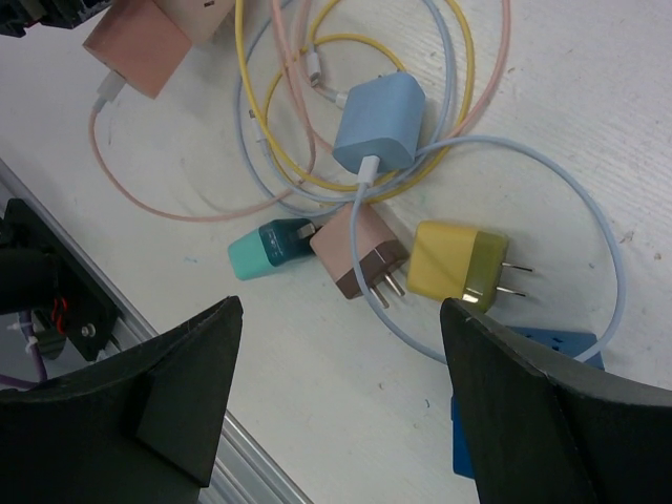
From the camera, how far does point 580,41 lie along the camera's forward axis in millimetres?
196

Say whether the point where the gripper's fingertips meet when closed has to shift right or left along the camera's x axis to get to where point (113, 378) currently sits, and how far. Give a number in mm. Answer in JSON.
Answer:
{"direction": "left", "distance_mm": 41}

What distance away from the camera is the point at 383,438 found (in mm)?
269

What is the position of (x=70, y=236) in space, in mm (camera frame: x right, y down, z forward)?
(-281, -22, 419)

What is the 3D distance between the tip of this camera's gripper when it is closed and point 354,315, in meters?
0.122

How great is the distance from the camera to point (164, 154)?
33.9cm

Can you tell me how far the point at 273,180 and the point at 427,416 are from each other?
0.610 feet

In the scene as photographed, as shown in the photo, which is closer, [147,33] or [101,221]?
[147,33]

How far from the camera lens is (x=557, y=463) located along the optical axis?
69 mm

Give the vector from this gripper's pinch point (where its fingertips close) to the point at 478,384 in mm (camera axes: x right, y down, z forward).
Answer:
(37, 16, -40)

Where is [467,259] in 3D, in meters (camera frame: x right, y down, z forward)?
(0.061, 0.001, 0.205)

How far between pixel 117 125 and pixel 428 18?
0.933ft

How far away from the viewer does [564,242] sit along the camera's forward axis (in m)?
0.208

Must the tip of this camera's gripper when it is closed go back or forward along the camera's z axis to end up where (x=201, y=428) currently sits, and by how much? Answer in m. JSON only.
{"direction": "back", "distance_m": 0.042}

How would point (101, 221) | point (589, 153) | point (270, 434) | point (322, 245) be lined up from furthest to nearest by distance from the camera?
point (101, 221)
point (270, 434)
point (322, 245)
point (589, 153)

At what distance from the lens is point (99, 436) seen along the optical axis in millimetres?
64

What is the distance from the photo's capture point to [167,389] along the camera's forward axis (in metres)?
0.088

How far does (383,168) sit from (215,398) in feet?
0.474

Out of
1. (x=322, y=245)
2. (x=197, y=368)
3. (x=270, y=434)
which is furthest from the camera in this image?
(x=270, y=434)

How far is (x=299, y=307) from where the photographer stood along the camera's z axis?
289 mm

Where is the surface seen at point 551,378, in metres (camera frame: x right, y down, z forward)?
(0.038, 0.022, 0.076)

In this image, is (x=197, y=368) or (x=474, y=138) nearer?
(x=197, y=368)

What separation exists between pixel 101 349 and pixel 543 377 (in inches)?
16.82

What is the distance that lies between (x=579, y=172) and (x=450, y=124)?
0.070m

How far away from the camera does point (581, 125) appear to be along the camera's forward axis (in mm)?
199

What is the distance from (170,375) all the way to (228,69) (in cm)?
26.8
